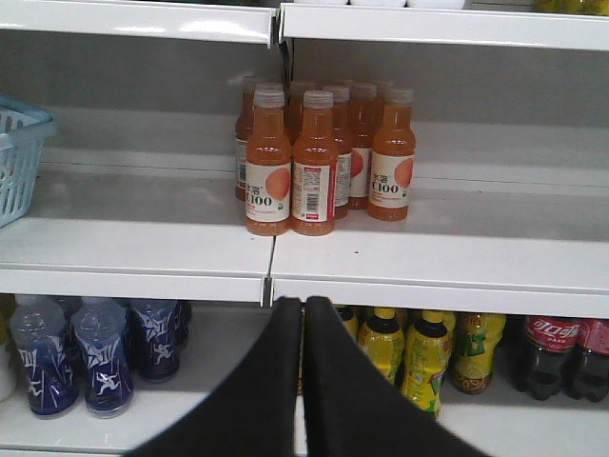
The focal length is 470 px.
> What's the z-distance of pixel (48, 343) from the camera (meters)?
The camera is 0.687 m from pixel (48, 343).
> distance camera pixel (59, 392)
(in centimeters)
Roughly 72.1 cm from the viewpoint.
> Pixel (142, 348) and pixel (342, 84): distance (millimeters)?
I get 534 mm.
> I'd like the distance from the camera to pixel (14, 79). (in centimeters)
Its depth is about 81.9 cm.
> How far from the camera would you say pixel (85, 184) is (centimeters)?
About 82.2 cm.
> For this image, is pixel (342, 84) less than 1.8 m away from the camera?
Yes
